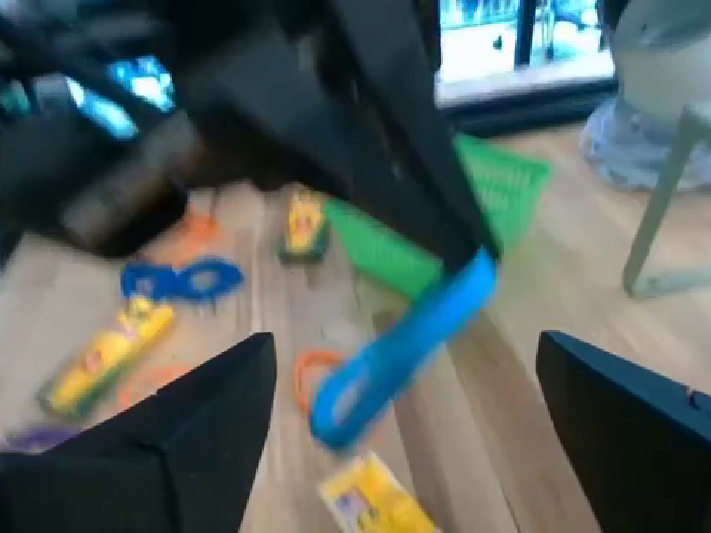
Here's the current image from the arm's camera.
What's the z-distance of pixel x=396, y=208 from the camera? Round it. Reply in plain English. Around 11 centimeters.
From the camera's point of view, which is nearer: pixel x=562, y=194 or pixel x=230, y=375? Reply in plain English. Pixel x=230, y=375 is closest.
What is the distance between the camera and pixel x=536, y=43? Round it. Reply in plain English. That's 259 centimeters.
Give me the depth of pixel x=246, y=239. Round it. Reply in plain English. Estimated at 44 centimeters.
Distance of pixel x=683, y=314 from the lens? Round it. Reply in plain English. Approximately 32 centimeters.
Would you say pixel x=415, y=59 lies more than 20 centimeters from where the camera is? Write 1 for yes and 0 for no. 0
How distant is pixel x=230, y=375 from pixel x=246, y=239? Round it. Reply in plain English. Just about 37 centimeters.
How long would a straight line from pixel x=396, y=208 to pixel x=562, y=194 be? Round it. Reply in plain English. About 37 centimeters, straight-line.
